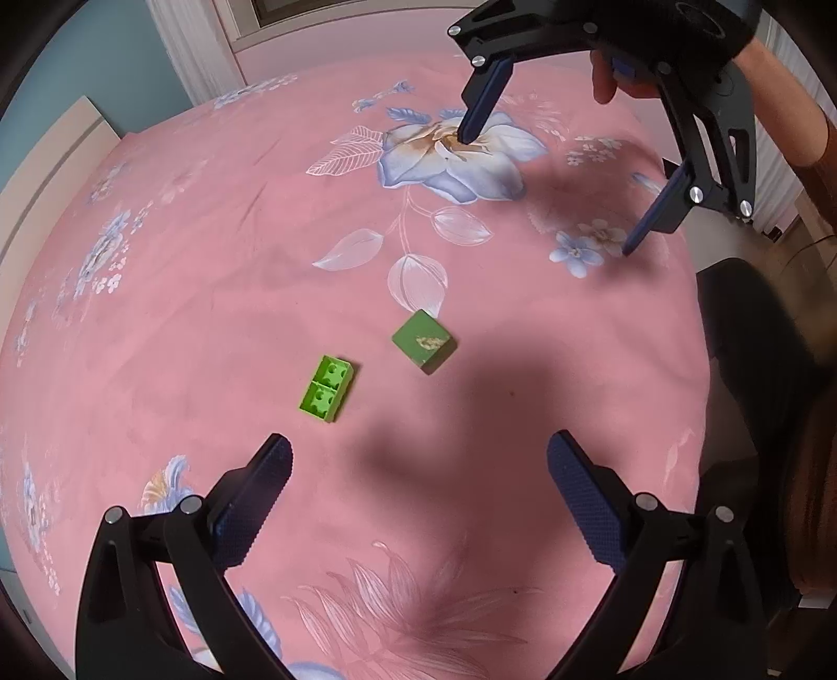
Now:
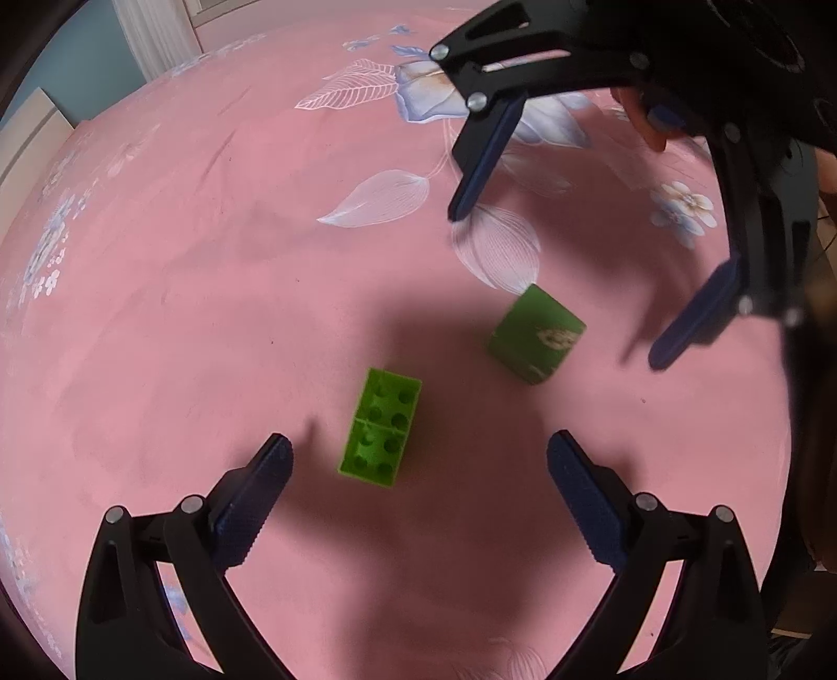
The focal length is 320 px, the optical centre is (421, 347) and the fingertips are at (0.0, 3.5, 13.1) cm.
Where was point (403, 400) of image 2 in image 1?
[341, 375]
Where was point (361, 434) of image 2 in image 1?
[316, 392]
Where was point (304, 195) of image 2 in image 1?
[307, 243]
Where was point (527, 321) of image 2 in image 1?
[412, 332]
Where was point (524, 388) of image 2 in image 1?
[422, 377]
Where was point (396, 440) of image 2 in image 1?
[334, 397]
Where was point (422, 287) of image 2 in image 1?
[366, 310]
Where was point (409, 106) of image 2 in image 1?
[386, 172]
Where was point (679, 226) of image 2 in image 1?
[577, 259]
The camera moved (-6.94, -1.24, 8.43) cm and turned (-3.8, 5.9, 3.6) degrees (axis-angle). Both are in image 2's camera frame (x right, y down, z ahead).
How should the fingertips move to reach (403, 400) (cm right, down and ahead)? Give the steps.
Same point in image 1: (341, 375)
Lens distortion: small
Without the rotation = (341, 375) rotated by (3.8, -5.9, -3.6) degrees = (307, 360)
Parallax in x = 307 - 403 = -96 px
Pixels from centre = 307 - 421 = -114 px
Depth = (focal length * move right - pixels from centre * move ahead) / parallax = (320 * (-6.94) - (-114) * 8.43) / (-96) = (-2220.8 - (-961.02)) / (-96) = -1259.78 / (-96) = 13.1 cm
Right of the camera = (x - centre x) * depth / focal length = (403 - 421) * 13.1 / 320 = -0.7 cm
Down from the camera = (y - centre y) * depth / focal length = (400 - 347) * 13.1 / 320 = 2.2 cm
Offset = (right, down, depth) - fingertips = (-0.7, 2.2, 13.1) - (0.0, 3.5, 13.1) = (-0.7, -1.3, 0.0) cm
Between the fingers? maybe
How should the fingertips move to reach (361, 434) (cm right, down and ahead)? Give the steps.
Same point in image 1: (316, 392)
Lens distortion: too large to triangulate
Depth by eye ≈ 12.1 cm
Right of the camera ≈ -2.4 cm
Down from the camera ≈ 3.4 cm
Offset = (right, down, depth) - fingertips = (-2.4, 3.4, 12.1) - (0.0, 3.5, 13.1) = (-2.4, -0.1, -1.0) cm
Between the fingers? maybe
